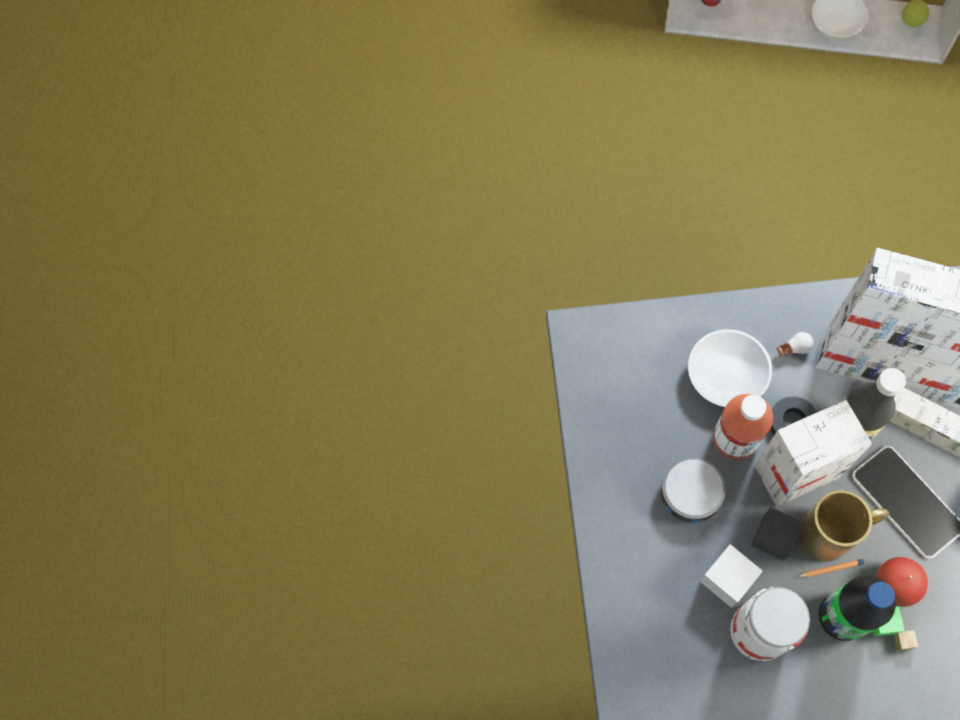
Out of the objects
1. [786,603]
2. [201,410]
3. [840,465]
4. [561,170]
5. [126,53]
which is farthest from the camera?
[126,53]

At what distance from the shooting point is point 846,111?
2.699 metres

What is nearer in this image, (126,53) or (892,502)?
(892,502)

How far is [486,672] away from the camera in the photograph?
2292mm

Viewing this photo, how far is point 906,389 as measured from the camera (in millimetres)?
1573

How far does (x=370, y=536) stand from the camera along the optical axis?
7.876 feet

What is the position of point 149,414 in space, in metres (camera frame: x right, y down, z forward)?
(-0.728, 0.120, 2.520)

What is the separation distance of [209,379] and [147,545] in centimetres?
38.4

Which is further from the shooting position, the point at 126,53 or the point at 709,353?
the point at 126,53

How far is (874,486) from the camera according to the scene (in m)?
1.568

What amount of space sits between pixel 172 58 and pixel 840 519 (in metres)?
2.043

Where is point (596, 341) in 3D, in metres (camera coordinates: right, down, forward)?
(0.170, -0.027, 1.671)

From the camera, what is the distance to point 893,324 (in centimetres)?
144.1

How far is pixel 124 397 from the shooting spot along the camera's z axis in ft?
8.324

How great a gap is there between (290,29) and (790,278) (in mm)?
1367

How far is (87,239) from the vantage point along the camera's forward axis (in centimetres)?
268.0

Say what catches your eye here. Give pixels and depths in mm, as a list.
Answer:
- can [692, 490]: 1551 mm
- bottle [857, 608]: 1379 mm

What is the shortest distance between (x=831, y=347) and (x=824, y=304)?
132mm
